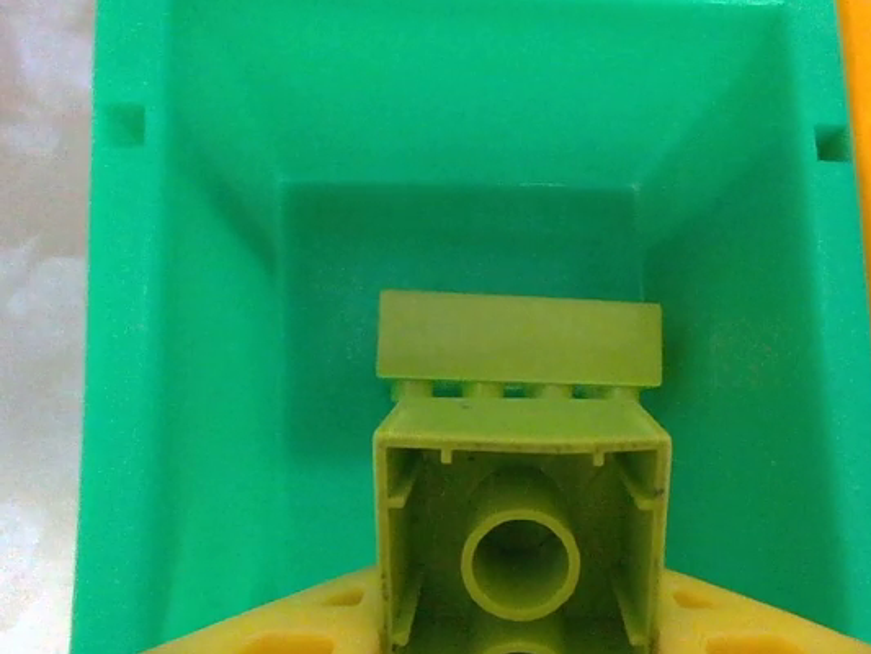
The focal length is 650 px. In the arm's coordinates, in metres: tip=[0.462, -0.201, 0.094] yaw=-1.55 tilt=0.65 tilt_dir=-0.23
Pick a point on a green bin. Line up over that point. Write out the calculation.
Green bin: at (180, 298)
Where the gripper would land: (517, 603)
Offset right in the image ~ -0.051 m
Offset up in the image ~ 0.045 m
Image right, in the arm's axes = (cos(yaw), sin(yaw)) = (cos(-1.55), sin(-1.55)) = (0.021, -1.000)
Image up, in the arm's axes = (-sin(yaw), cos(yaw)) = (1.000, 0.021)
Move = offset right * image right + offset up * image up = -0.051 * (0.021, -1.000) + 0.045 * (1.000, 0.021) = (0.044, 0.052) m
New position = tip + move = (0.462, -0.201) + (0.044, 0.052) = (0.506, -0.149) m
Length of the move = sqrt(0.044**2 + 0.052**2) = 0.068 m
Lined up already (within 0.02 m)? 0.068 >= 0.02, so no
